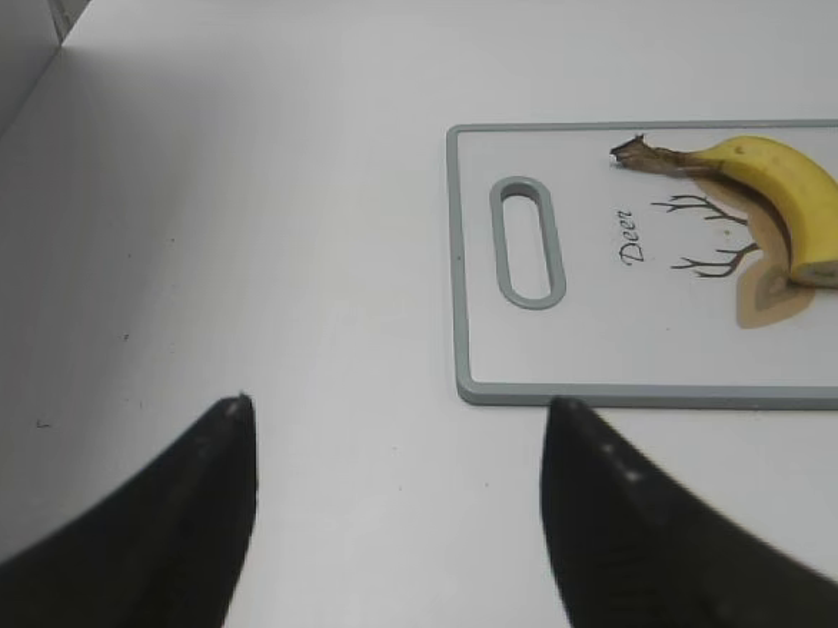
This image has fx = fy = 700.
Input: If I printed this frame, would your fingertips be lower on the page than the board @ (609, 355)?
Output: yes
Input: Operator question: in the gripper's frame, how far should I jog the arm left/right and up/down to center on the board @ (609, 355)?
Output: right by 12cm and down by 11cm
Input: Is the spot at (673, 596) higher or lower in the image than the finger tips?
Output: lower
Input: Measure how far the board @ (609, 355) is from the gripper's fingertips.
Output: 30cm
